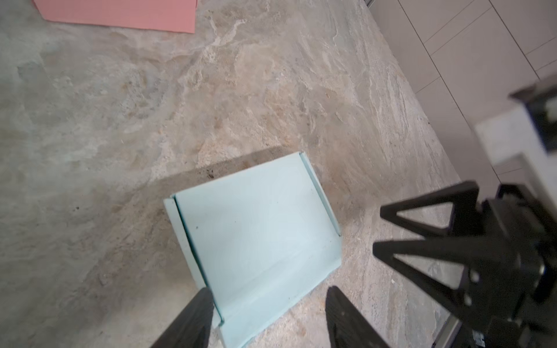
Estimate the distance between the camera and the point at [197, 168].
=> about 21.7 cm
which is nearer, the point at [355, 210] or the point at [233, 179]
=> the point at [233, 179]
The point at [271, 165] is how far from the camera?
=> about 21.2 cm
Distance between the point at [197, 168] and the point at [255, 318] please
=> about 15.1 cm
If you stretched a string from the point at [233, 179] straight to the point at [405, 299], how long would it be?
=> about 31.2 cm
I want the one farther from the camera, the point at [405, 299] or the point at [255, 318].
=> the point at [405, 299]
